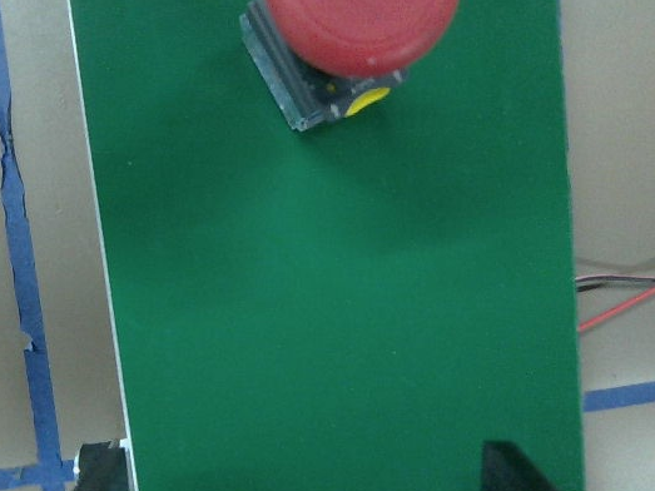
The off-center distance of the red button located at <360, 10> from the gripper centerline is 8 millimeters to the right.
